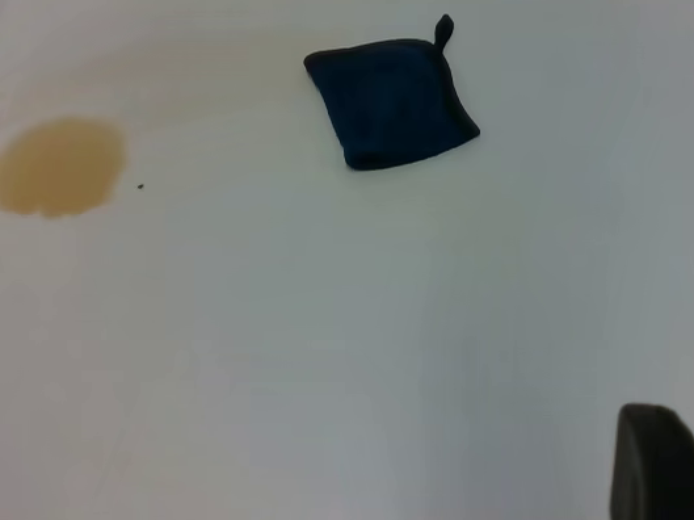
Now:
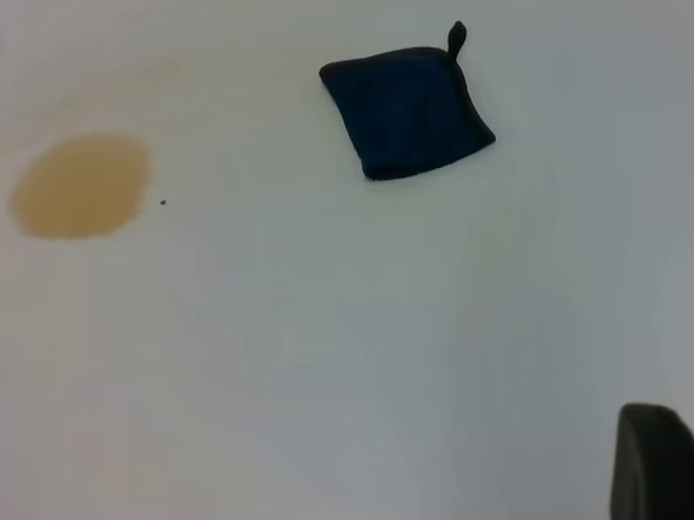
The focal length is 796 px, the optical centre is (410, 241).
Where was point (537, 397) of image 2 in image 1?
[515, 393]
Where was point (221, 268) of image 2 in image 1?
[196, 255]
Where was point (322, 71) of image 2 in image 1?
[306, 60]
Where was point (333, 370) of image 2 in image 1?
[309, 362]
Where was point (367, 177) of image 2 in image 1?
[349, 167]
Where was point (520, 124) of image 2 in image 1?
[504, 119]
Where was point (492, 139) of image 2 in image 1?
[476, 133]
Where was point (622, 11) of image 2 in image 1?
[609, 9]
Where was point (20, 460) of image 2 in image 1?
out of view
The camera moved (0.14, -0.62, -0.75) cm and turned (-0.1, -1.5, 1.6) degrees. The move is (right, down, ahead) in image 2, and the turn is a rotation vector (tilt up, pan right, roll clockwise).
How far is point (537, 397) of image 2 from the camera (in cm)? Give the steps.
Match in image 1: (515, 393)
Lens distortion: small
Corrected for the turn = (515, 393) rotated by (0.1, 1.5, -1.6) degrees = (540, 389)
Disparity in y = 389 − 397 = -8 px, too small to triangulate
Depth by eye ≈ 49.8 cm
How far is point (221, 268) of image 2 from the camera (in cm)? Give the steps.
Match in image 1: (196, 255)
Lens distortion: small
Corrected for the turn = (196, 255) rotated by (0.1, 1.5, -1.6) degrees = (219, 259)
Disparity in y = 259 − 268 = -9 px, too small to triangulate
Depth by eye ≈ 55.7 cm
